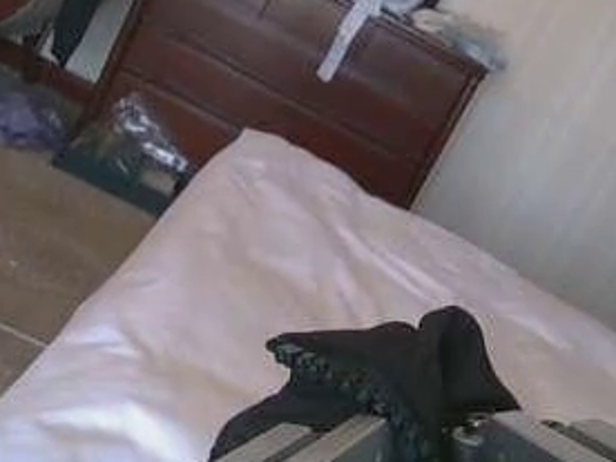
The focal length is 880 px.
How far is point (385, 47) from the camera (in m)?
2.98
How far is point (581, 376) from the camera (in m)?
1.28
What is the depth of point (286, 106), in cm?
302.0
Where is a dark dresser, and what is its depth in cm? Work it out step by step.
Pixel: (228, 32)
Edges: (135, 8), (429, 168)
Size in pixels = sqrt((429 - 135)^2 + (168 - 8)^2) = 335 px
True size ≈ 113.6 cm
Distance = focal length * true size / size in pixels = 880 * 113.6 / 335 = 298.4 cm
